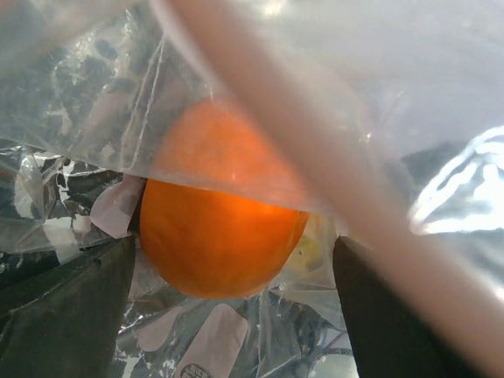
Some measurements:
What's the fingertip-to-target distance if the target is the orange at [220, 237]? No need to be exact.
Approximately 0.03 m.

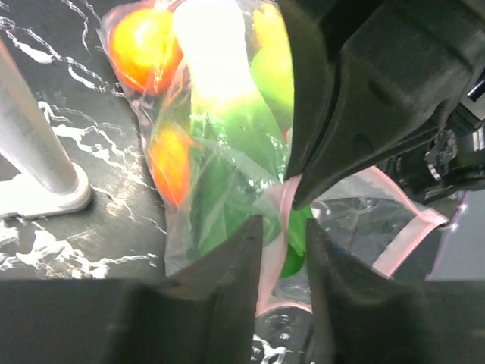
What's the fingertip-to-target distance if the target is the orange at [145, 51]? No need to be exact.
Approximately 0.23 m.

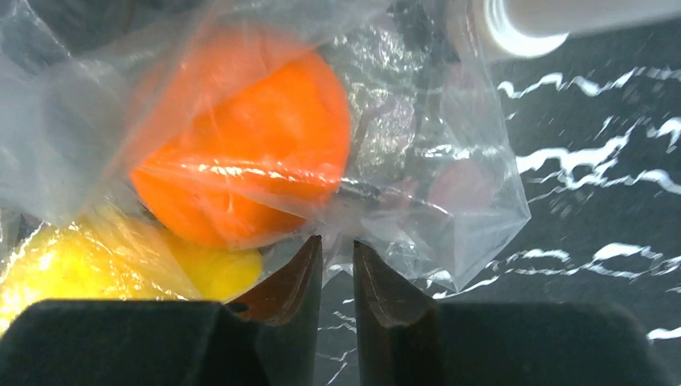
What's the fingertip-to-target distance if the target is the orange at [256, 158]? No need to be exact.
Approximately 0.05 m.

